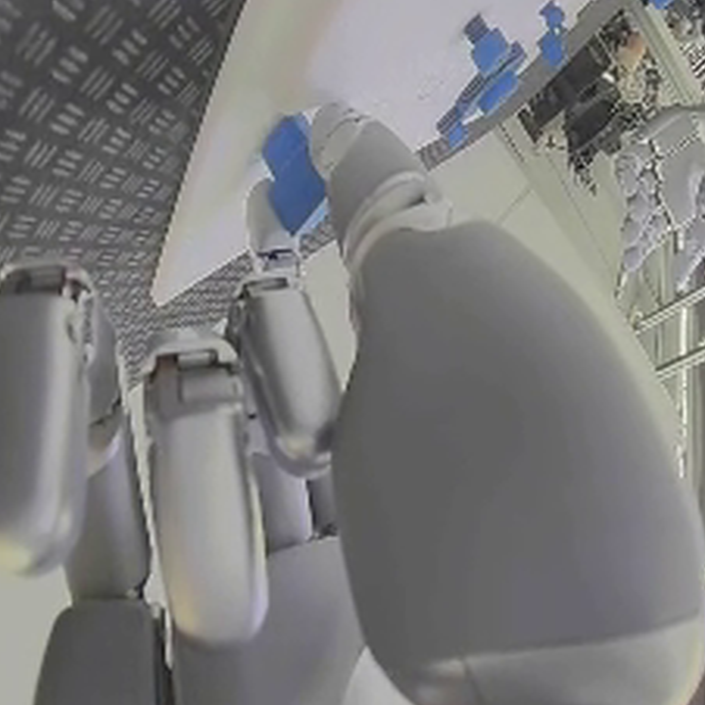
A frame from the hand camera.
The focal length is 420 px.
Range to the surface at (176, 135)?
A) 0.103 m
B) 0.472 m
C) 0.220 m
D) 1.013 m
A

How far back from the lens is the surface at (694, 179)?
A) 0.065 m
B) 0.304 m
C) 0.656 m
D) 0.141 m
B

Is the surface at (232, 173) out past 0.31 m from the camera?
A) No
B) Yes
A

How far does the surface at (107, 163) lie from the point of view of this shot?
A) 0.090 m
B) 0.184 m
A

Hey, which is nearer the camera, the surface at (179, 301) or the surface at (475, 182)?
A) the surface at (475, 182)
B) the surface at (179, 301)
B

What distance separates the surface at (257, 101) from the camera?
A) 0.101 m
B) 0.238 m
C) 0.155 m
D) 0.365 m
A

